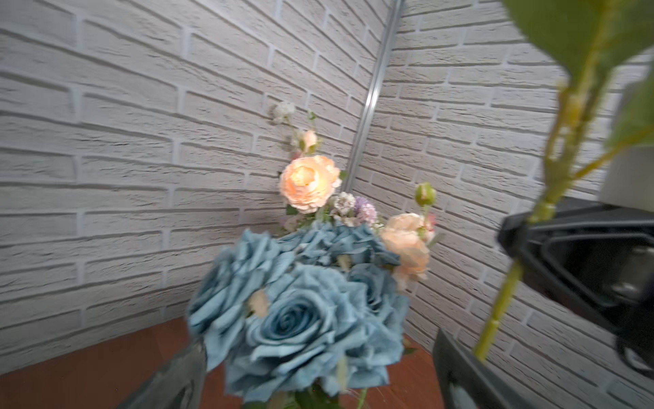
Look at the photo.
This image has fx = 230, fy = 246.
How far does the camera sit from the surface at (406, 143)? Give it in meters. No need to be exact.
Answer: 0.76 meters, roughly.
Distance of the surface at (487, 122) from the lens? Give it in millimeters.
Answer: Approximately 612 millimeters.
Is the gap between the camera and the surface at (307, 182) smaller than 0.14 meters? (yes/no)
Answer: No
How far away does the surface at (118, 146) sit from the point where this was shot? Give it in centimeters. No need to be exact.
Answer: The depth is 40 centimeters.
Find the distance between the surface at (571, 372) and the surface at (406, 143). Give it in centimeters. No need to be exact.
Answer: They're about 68 centimeters apart.
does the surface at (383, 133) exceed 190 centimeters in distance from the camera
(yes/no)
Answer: No
